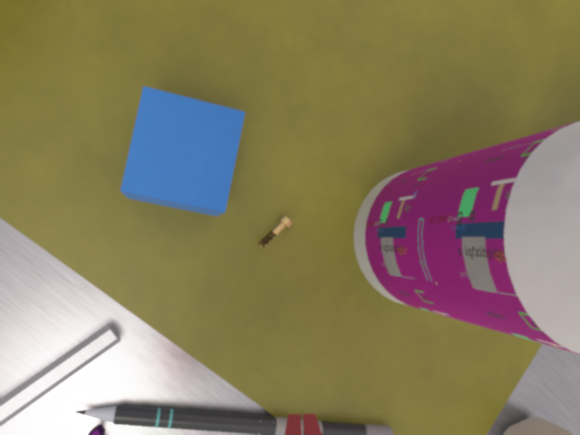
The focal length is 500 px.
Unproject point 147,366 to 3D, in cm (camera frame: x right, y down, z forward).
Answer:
(-6.4, 6.7, 22.4)

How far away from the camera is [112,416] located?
0.697 feet

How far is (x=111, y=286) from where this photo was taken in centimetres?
22.2

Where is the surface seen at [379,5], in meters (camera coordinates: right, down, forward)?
(0.046, -0.109, 0.258)

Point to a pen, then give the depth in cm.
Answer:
(219, 421), 22.3 cm

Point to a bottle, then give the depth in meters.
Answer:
(484, 237), 0.146 meters

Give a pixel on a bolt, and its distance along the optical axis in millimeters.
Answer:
(276, 230), 234 millimeters

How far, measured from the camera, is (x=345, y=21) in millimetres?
253

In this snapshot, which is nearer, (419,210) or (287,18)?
(419,210)

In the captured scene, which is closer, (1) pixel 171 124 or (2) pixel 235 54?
(1) pixel 171 124

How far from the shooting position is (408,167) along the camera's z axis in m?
0.26

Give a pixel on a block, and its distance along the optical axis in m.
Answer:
(182, 152), 0.195 m

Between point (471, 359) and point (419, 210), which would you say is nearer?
point (419, 210)

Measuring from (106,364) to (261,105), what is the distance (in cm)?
13.8

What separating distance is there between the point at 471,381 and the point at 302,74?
0.18 m

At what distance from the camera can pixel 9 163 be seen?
0.21m

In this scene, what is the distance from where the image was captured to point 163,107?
19.4 cm

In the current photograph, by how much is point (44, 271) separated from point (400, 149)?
7.01 inches

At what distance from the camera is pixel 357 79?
0.25 m

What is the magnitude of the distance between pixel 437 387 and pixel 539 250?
0.15 m

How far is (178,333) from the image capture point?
0.23 meters
